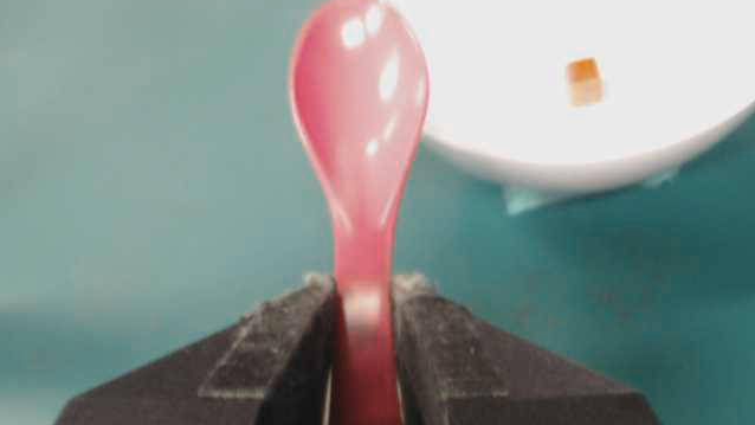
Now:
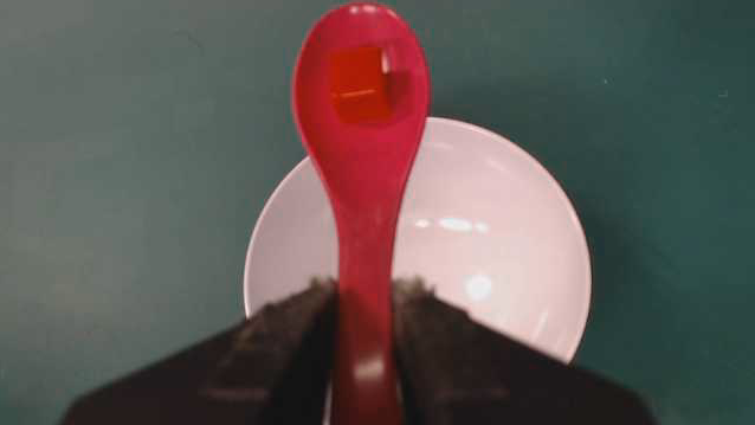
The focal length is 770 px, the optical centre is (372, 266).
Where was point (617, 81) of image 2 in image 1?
out of view
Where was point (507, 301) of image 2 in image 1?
[669, 84]
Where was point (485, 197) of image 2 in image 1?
out of view
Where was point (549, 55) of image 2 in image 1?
out of view
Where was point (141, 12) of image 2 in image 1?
out of view
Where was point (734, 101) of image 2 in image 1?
out of view
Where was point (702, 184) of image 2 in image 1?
out of view
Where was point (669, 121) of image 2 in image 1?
out of view
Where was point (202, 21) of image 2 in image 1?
out of view
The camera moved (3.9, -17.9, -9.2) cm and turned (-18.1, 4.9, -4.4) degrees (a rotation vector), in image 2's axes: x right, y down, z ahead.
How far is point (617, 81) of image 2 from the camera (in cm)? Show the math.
Same point in image 1: out of view, so can't triangulate
Depth by eye ≈ 42.9 cm
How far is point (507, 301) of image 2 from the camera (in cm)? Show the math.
Same point in image 1: (669, 84)
Lens distortion: small
Corrected for the turn = (669, 84) rotated by (18.1, -4.9, 4.4) degrees = (653, -168)
Disparity in y = -168 - 301 = -469 px
Pixels from centre = -168 - 266 = -434 px
Depth = (focal length · move down - pixels from centre · move ahead) / disparity = (770 · (-17.9) - (-434) · (-9.2)) / (-469) = (-13783 - 3992.8) / (-469) = -17775.8 / (-469) = 37.9 cm
